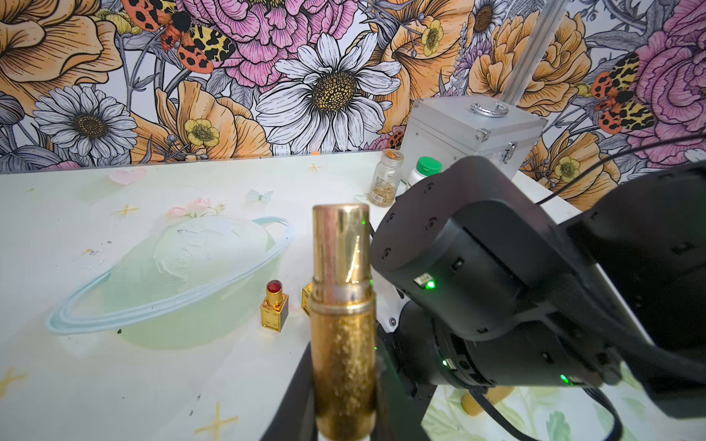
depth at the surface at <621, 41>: 21.7 in
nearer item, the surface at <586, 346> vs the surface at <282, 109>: The surface at <586, 346>
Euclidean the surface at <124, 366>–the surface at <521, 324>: 13.0 in
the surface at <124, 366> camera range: 9.4 in
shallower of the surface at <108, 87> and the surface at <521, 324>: The surface at <521, 324>
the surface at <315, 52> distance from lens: 19.3 in
